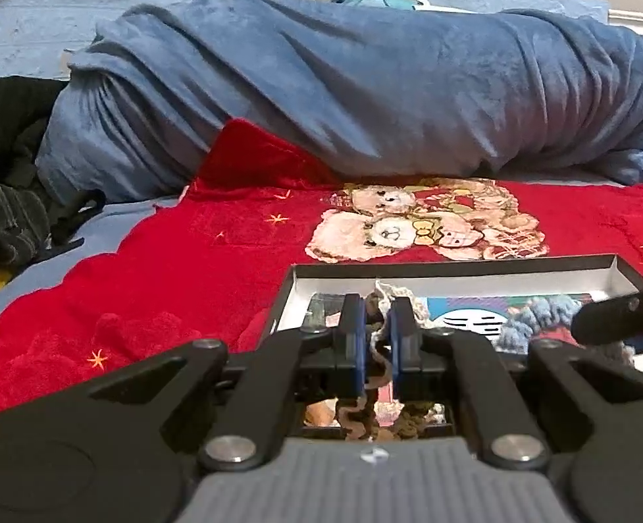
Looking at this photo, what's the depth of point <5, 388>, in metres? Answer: 0.298 metres.
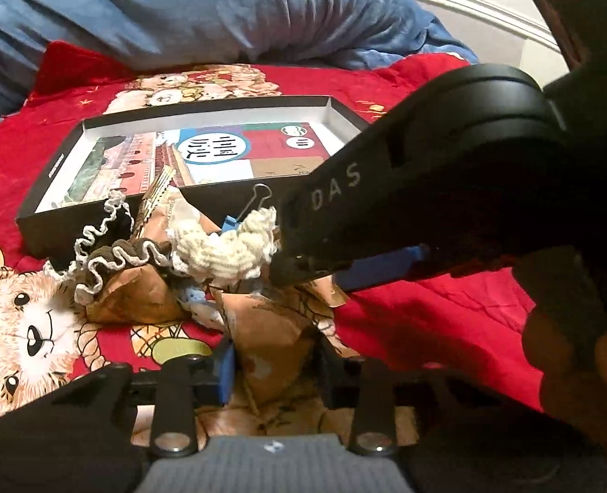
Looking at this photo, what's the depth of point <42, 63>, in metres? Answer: 0.439 metres.
